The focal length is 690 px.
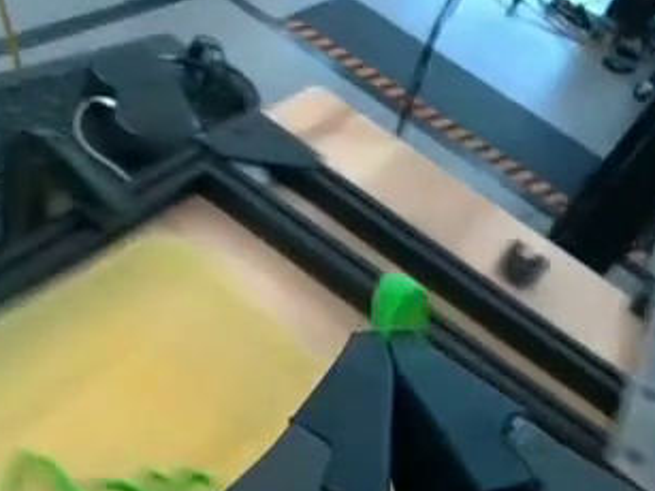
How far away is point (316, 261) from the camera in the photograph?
40.7 centimetres

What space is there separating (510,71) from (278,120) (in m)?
2.583

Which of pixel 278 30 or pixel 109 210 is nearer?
pixel 109 210

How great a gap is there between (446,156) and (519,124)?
0.475 m

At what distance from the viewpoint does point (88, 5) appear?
2.228 m

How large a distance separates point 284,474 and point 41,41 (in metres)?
2.215

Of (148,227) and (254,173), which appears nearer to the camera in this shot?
(148,227)

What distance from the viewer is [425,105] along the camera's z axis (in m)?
2.433

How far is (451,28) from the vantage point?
3003mm

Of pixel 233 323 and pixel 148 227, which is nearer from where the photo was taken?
pixel 233 323

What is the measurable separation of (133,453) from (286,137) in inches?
9.35

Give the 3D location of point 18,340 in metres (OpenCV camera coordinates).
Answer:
(-0.121, 0.037, 0.267)

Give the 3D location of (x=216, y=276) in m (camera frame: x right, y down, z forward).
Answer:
(-0.062, 0.017, 0.383)

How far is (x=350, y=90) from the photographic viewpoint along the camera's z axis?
93.07 inches

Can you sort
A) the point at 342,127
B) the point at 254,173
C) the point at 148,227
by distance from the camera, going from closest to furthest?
1. the point at 148,227
2. the point at 254,173
3. the point at 342,127

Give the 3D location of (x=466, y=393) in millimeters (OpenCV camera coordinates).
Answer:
(16, 18, 82)

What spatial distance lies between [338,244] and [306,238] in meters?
0.019

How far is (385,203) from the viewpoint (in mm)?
490

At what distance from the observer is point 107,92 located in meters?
0.858

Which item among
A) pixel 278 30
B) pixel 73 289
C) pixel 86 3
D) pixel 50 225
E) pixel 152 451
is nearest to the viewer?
pixel 73 289

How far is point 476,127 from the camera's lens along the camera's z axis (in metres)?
2.456

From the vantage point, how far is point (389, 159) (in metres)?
0.531

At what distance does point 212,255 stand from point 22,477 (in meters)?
0.160
